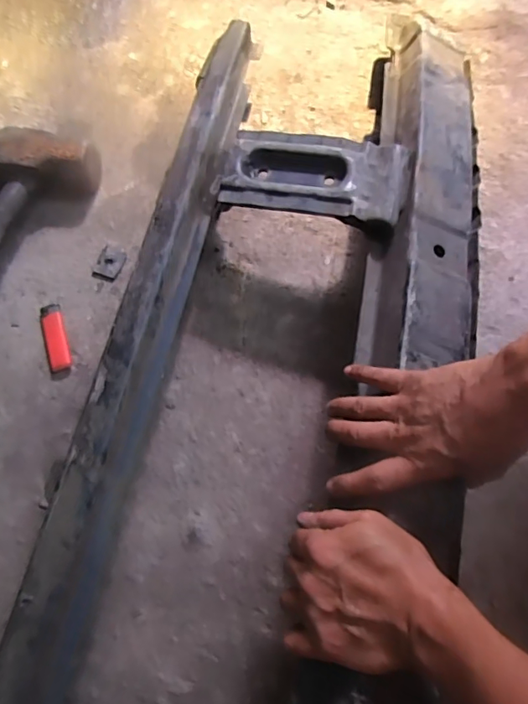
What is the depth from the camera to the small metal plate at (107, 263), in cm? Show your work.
Opposite edges: (118, 247), (102, 279)
Real size parallel to the image plane ≈ 4.3 cm
Size in pixels = sqrt((118 - 102)^2 + (279 - 247)^2) = 36 px
Focal length ≈ 500 px
Distance = focal length * real size / size in pixels = 500 * 4.3 / 36 = 59.7 cm
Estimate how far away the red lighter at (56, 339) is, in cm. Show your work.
Opposite edges: (49, 304), (63, 371)
Real size parallel to the image plane ≈ 7.7 cm
Size in pixels = sqrt((63 - 49)^2 + (371 - 304)^2) = 68 px
Distance = focal length * real size / size in pixels = 500 * 7.7 / 68 = 56.6 cm
